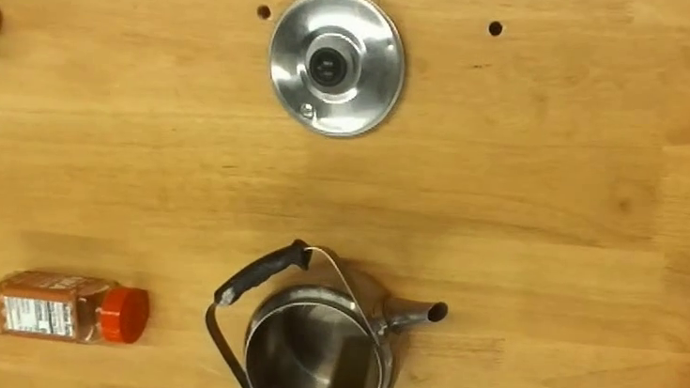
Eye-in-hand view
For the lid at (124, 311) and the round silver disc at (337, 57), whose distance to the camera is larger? The lid
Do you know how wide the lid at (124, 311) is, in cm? Around 3.8 centimeters
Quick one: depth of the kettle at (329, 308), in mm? Around 461 millimeters
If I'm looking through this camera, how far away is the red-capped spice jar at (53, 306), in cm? Around 51.2 centimeters
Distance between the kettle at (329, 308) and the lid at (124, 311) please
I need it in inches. Around 6.9 inches
